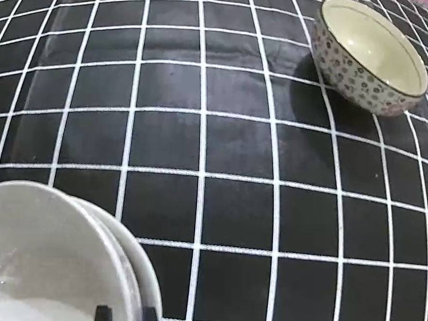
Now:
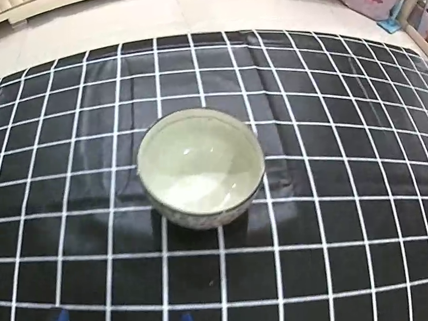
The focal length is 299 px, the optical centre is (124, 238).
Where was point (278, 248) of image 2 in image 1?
[421, 159]
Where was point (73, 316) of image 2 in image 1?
[227, 189]
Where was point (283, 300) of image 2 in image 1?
[427, 210]
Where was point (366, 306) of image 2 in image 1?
out of view
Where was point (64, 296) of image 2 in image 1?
[212, 161]
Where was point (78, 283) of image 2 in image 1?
[232, 146]
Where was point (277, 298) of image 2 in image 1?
[424, 207]
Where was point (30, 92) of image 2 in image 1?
out of view
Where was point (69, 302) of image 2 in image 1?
[220, 169]
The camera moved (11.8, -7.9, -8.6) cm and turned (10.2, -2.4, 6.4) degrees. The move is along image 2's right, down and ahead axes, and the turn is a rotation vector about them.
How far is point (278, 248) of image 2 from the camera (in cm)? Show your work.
Match in image 1: (421, 159)
Lens distortion: too large to triangulate
Depth by eye ≈ 24.1 cm
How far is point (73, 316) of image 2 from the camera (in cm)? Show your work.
Match in image 1: (227, 189)
Lens distortion: too large to triangulate
Depth by eye ≈ 26.7 cm
